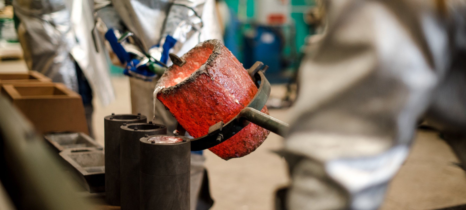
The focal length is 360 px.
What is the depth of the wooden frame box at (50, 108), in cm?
158.2
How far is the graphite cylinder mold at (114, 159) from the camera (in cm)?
98.7
